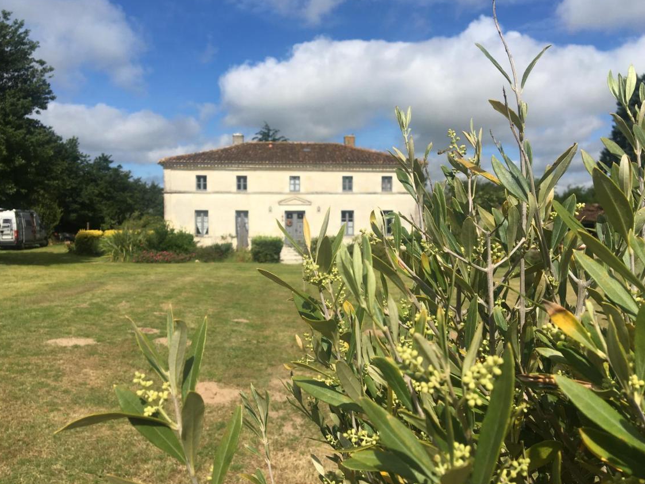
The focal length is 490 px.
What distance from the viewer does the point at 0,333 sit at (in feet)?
31.0

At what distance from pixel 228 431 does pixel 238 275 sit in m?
20.5

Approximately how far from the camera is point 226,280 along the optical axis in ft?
63.2

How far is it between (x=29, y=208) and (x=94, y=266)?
1883 centimetres

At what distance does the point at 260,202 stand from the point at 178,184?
540 cm

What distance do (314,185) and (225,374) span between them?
25362mm

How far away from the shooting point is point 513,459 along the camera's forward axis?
102 cm

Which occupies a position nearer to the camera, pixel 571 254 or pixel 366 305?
pixel 366 305

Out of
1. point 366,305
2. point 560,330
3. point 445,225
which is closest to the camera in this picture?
point 366,305

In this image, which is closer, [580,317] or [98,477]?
[580,317]

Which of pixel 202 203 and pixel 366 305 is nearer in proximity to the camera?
pixel 366 305

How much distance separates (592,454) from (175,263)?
26145 millimetres

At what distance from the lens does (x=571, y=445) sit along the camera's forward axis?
1.12m

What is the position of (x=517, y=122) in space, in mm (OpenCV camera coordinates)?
(444, -272, 1113)

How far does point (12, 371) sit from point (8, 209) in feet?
98.6

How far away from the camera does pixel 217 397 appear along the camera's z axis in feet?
22.9

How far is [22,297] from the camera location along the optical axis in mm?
13308

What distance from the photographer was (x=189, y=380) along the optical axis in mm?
889

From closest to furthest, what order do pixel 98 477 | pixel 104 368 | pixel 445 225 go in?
1. pixel 445 225
2. pixel 98 477
3. pixel 104 368

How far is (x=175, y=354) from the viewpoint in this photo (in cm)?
81

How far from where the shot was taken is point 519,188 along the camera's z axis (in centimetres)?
116

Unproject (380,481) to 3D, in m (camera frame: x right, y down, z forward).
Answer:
(0.14, 0.60, 1.23)

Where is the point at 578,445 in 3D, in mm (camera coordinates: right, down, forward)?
(600, 478, 1157)
